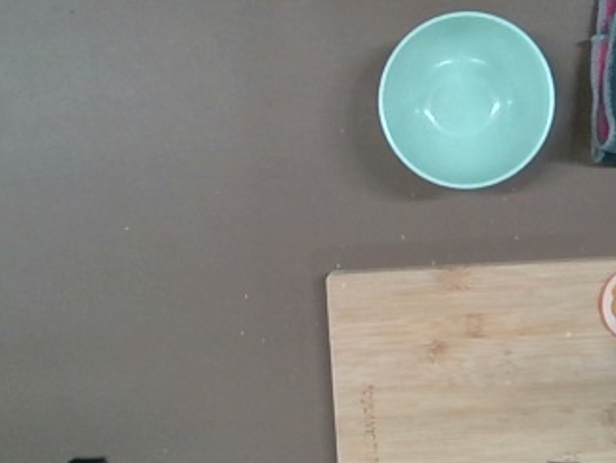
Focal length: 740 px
Operator: Does hugging the right side of the frame give more or less clearance from the cutting board at [479, 375] than hugging the left side?
Robot: less
Operator: Of the two upright gridlines in a rule-of-thirds overlay, which one, left or right, is closer to the cutting board at [479, 375]?
Robot: right
Operator: Where should a text box go to avoid covering the green bowl at [465, 88], right or left?
Robot: left
